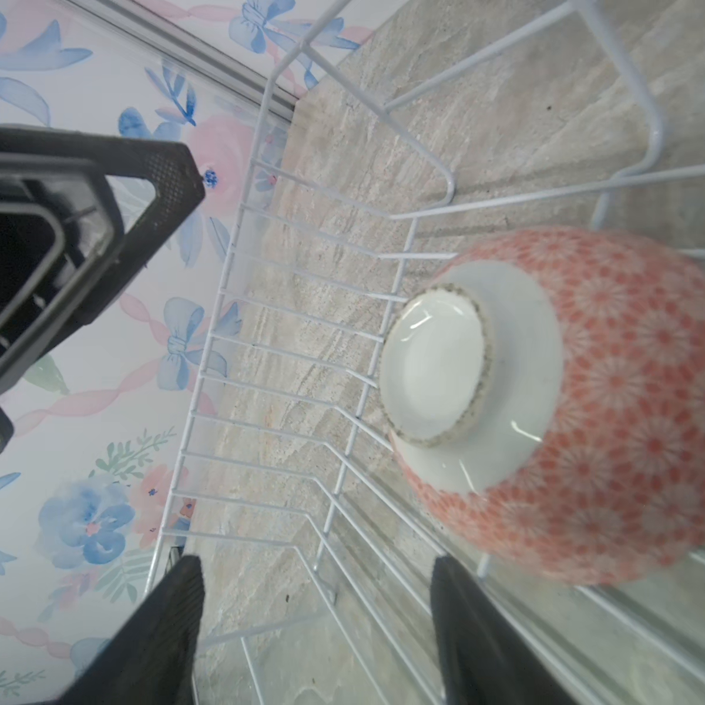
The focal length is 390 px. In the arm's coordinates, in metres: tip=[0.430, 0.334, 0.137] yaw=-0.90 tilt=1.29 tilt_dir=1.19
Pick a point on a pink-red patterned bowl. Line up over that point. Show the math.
Pink-red patterned bowl: at (571, 378)
Going straight down, the gripper lands at: (580, 579)
Error right in the image ≈ 0.050 m (measured in the arm's xy plane; from this camera angle, the point appears left of the landing spot)
Error up in the image ≈ 0.039 m
Image right, in the arm's axes = (cos(yaw), sin(yaw)) = (cos(-0.90), sin(-0.90)) = (0.622, -0.783)
Image up, in the arm's axes = (-sin(yaw), cos(yaw)) = (0.783, 0.622)
Move = error right * image right + error up * image up = 0.050 * (0.622, -0.783) + 0.039 * (0.783, 0.622) = (0.062, -0.015) m
Goal = tip + move = (0.430, 0.334) + (0.062, -0.015) = (0.492, 0.319) m
Distance to move = sqrt(0.062^2 + (-0.015)^2) = 0.064 m
Already lined up (within 0.02 m)? 0.064 >= 0.02, so no
